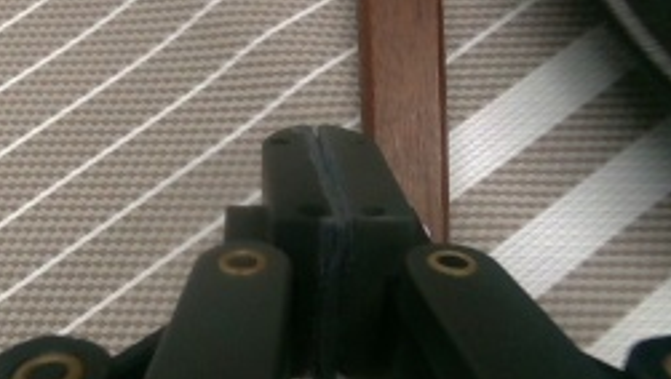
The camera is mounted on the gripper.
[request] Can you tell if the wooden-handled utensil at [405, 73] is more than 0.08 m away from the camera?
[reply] yes
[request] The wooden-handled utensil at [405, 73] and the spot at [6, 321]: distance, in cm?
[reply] about 8.5 cm
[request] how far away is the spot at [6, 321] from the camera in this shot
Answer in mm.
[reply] about 101 mm
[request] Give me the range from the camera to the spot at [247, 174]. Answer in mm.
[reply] about 111 mm
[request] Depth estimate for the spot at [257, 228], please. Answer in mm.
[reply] about 86 mm
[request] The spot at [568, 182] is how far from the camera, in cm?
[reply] about 11.3 cm
